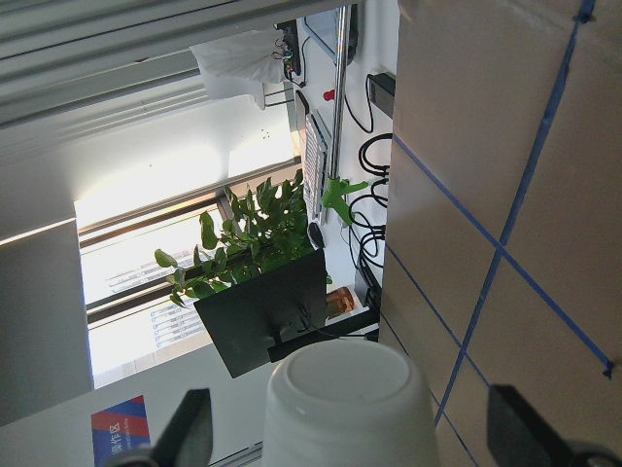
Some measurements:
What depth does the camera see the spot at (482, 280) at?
about 56.0 centimeters
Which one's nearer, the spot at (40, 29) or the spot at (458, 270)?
the spot at (40, 29)
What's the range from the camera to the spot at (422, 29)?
about 49.4 centimeters
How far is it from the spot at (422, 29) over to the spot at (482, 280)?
about 30.3 centimeters
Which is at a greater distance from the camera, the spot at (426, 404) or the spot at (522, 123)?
the spot at (522, 123)
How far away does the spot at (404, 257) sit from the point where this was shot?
about 77.0 centimeters
